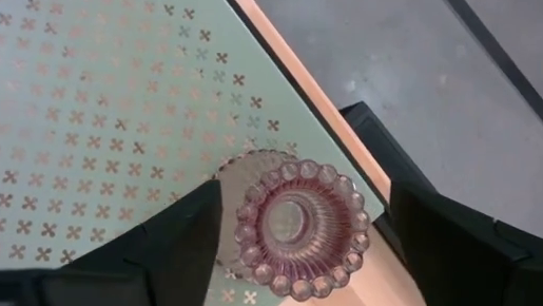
Q1. Does the camera see the point at (443, 298) from a shorter distance than the point at (129, 283)? (Y/N)
A1. N

Q2. Is the point at (13, 60) in front of the point at (394, 35), as seen from the camera? (Y/N)
A2. Y

Q3. Compute the depth of the point at (537, 151) in camera coordinates. Report lengths in inches. Digits only.
A3. 50.6

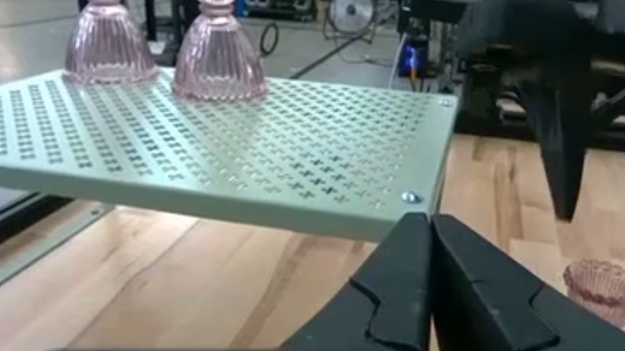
Q4. Does the camera see the point at (190, 293) from a shorter distance than the point at (155, 128)? (Y/N)
A4. N

Q5. Is the point at (38, 166) in front of the point at (408, 317), as seen from the camera? (Y/N)
A5. N

Q6. Compute the depth of the point at (171, 317) in camera coordinates. Report lengths in inches. Digits only.
A6. 15.4

